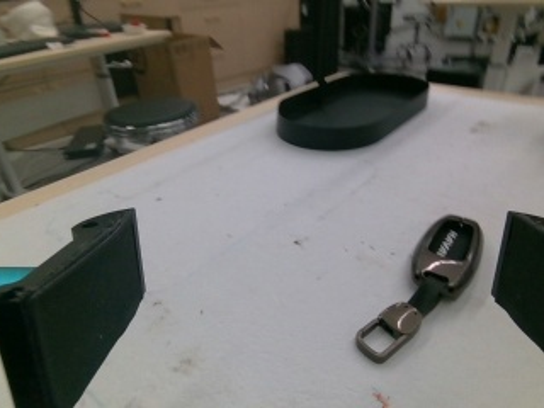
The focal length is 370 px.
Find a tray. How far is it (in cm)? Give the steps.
Pixel: (339, 116)
Endpoints: (279, 111), (419, 111)
Size in the image = 419 - 279 = 140 px
True size ≈ 20.1 cm
Depth = focal length · true size / size in the image = 370 · 20.1 / 140 = 53.1 cm
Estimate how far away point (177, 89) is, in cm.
223.3
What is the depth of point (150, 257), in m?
0.295
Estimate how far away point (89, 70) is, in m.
1.896
